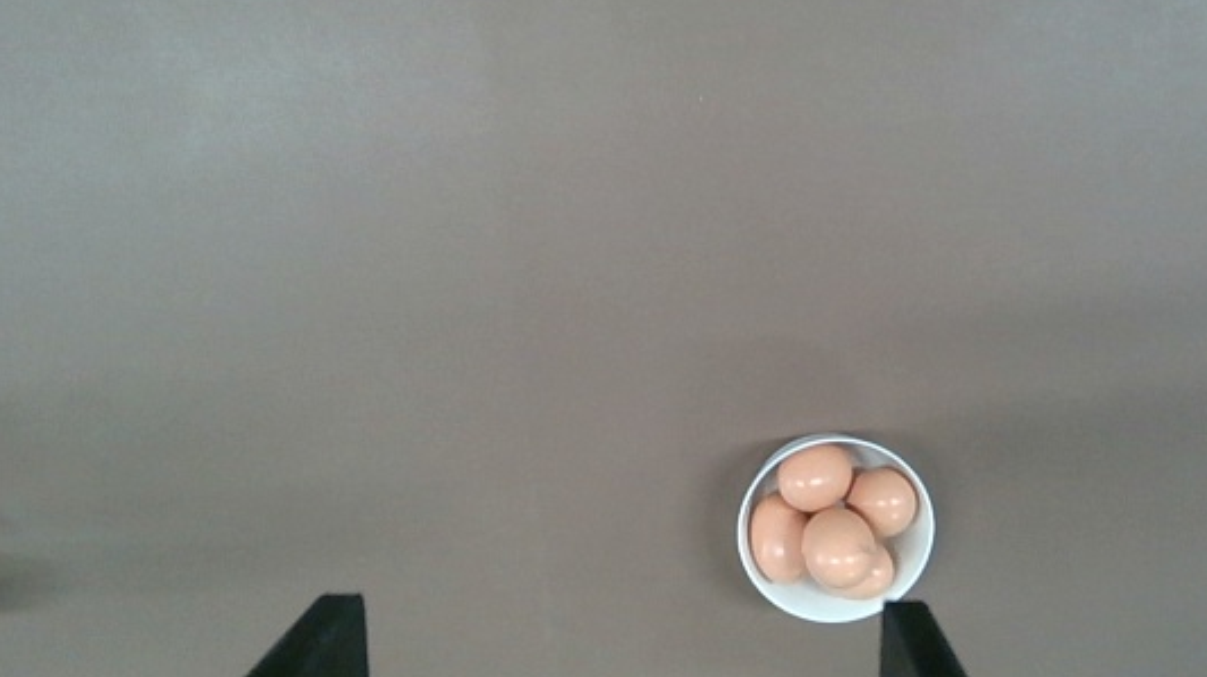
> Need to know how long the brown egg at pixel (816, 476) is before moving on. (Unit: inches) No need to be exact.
2 inches
